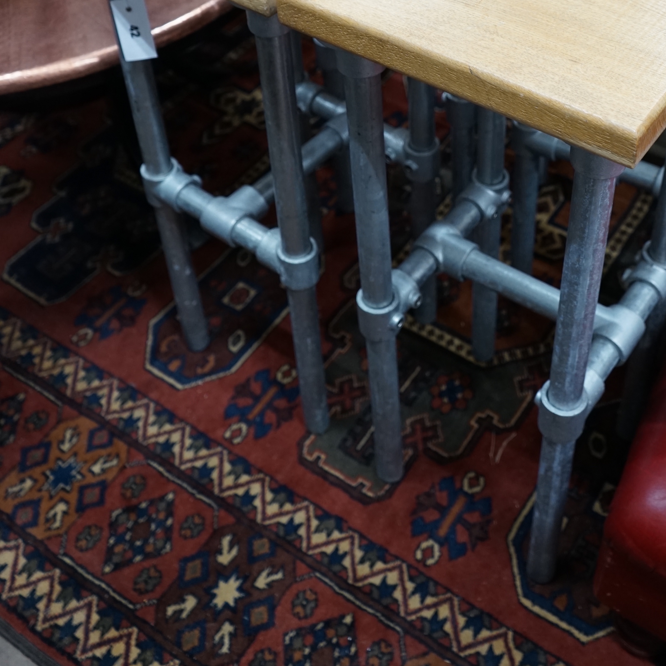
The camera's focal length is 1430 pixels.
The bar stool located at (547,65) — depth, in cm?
about 117.5 centimetres
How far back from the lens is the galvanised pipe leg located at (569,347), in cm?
about 137.3 centimetres
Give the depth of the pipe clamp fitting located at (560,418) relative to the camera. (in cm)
about 143.2 centimetres
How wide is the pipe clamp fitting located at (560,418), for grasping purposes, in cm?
about 5.7 centimetres
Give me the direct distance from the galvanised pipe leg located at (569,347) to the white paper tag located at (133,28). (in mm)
about 561 millimetres
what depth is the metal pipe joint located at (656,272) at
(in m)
about 1.549 metres
